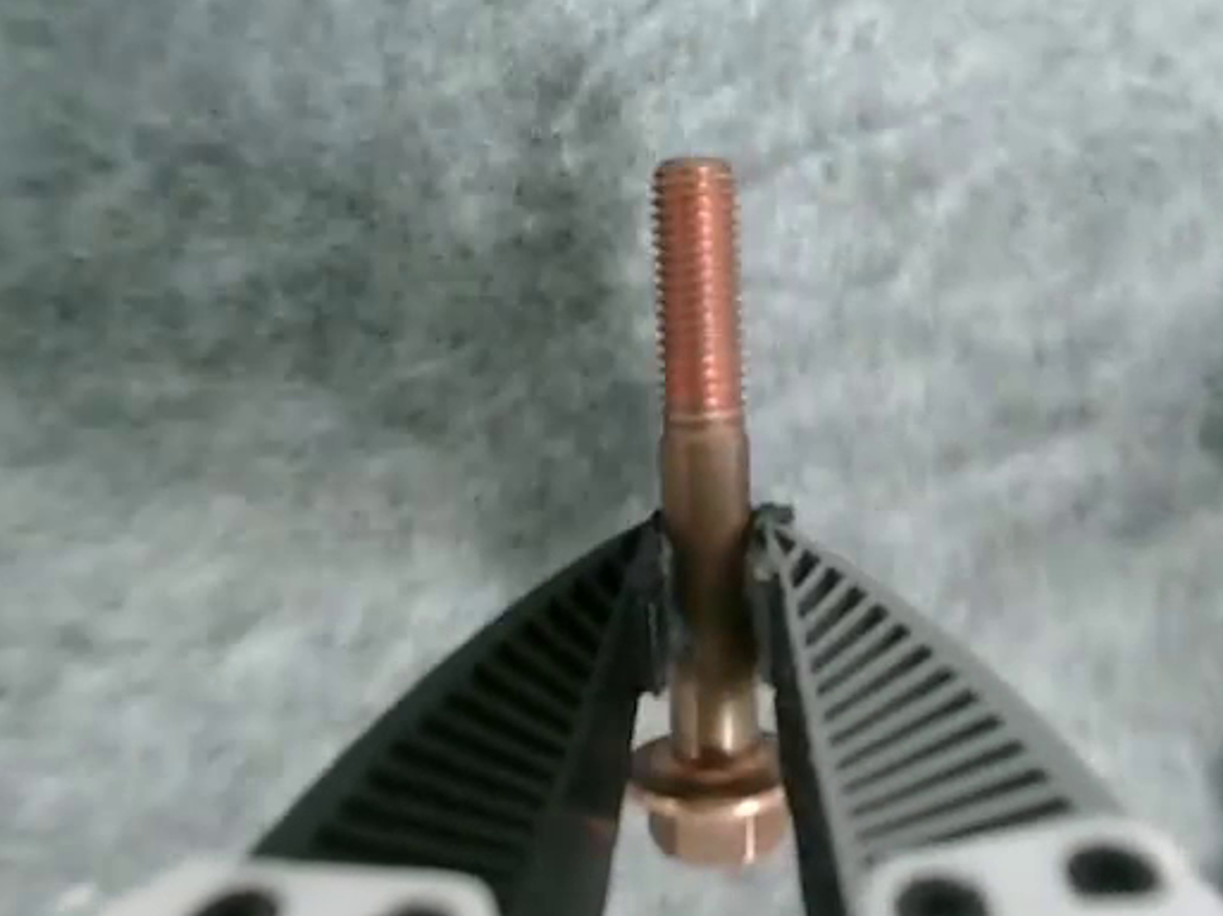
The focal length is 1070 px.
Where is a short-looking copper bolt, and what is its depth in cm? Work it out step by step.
Position in the image: (706, 783)
Edge pixels: (657, 171), (715, 863)
Apparent size = √((715 − 657)² + (863 − 171)²) = 694 px
Real size ≈ 7.3 cm
Distance = focal length × real size ÷ apparent size = 1070 × 7.3 ÷ 694 = 11.3 cm
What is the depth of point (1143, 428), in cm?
13.7
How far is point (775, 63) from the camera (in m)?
0.13
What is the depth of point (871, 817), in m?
0.08
